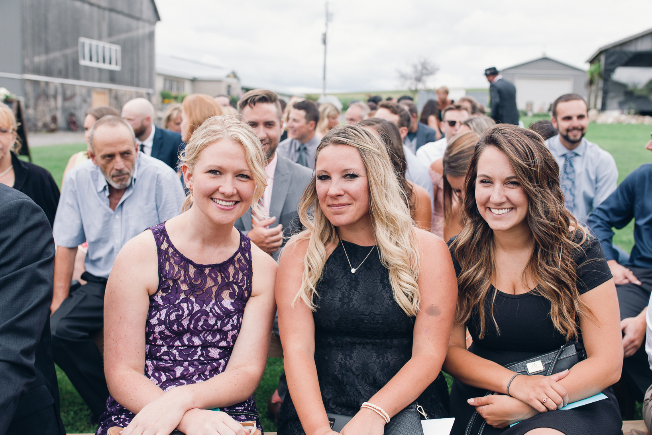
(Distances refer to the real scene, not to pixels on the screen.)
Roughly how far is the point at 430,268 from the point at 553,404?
0.73m

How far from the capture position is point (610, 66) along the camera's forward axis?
34543 mm

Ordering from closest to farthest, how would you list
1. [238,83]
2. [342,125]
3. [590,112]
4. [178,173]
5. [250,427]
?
[250,427] → [342,125] → [178,173] → [590,112] → [238,83]

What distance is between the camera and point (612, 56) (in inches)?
1351

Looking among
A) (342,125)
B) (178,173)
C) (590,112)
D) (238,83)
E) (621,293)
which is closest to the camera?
(342,125)

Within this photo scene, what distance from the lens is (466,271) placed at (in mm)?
2348

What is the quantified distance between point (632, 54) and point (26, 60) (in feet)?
124

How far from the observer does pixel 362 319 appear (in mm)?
2148

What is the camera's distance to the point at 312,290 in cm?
221

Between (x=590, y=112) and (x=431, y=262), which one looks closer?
(x=431, y=262)

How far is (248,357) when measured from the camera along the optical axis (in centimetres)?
211

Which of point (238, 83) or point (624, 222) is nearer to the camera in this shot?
point (624, 222)

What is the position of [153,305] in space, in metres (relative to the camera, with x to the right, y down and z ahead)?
(-0.72, 0.37, 2.08)

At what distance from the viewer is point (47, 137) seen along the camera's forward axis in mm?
23980

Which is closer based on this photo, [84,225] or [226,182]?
[226,182]

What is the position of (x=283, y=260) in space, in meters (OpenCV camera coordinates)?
(-0.19, 0.20, 2.29)

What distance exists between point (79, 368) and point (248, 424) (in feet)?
5.93

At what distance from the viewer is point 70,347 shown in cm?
318

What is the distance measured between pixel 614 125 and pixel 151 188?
3221 centimetres

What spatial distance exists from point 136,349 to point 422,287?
123cm

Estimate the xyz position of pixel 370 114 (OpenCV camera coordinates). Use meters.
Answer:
(0.81, -1.89, 9.09)

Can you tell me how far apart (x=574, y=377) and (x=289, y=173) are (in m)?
2.39

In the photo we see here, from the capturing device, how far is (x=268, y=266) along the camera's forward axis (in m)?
2.28
